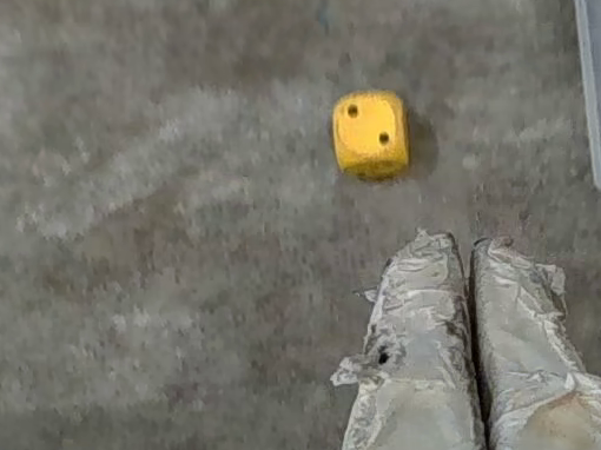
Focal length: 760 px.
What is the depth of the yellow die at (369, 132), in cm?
54.7
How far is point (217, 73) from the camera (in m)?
0.60
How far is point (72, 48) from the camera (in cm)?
61.3
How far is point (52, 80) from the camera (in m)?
0.61
